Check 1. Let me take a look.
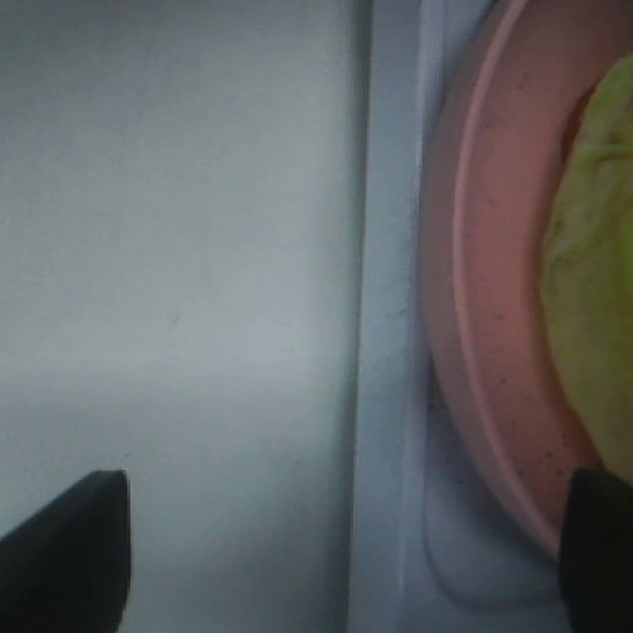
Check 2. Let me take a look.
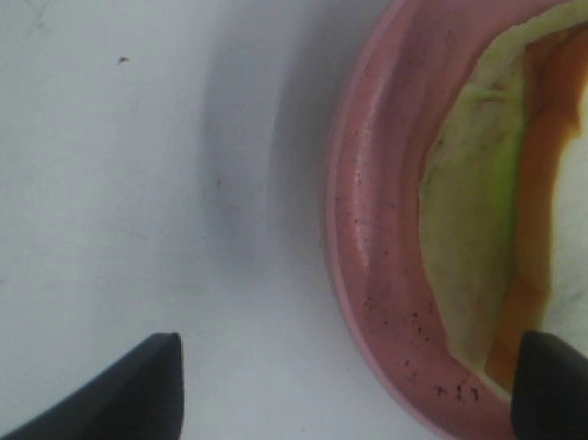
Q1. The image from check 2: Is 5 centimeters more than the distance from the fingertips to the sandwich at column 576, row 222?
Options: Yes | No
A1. No

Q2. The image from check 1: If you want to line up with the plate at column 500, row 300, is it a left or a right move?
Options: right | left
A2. right

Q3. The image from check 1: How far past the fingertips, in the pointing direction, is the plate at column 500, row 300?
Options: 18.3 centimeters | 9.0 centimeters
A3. 9.0 centimeters

